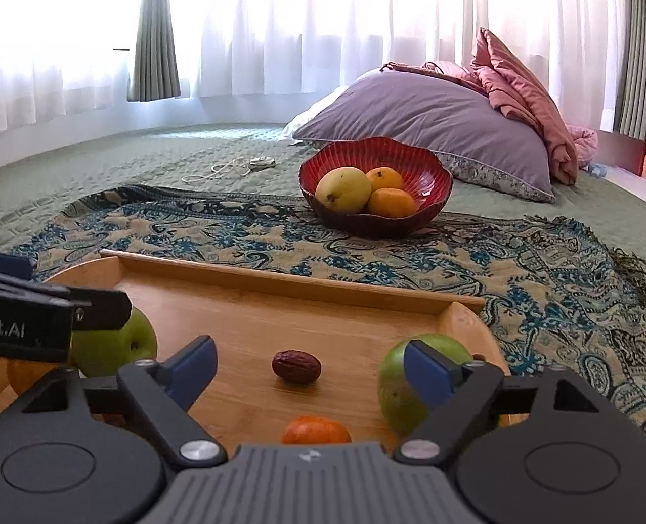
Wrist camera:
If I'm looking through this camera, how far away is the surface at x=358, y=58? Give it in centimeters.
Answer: 142.3
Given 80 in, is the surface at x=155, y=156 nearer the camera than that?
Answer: yes
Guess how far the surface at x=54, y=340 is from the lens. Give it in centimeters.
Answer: 9.9
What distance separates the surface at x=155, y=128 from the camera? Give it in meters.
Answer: 1.691
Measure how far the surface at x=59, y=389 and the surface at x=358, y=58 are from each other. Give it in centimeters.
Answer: 163.2
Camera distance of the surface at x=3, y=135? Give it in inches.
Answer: 34.6
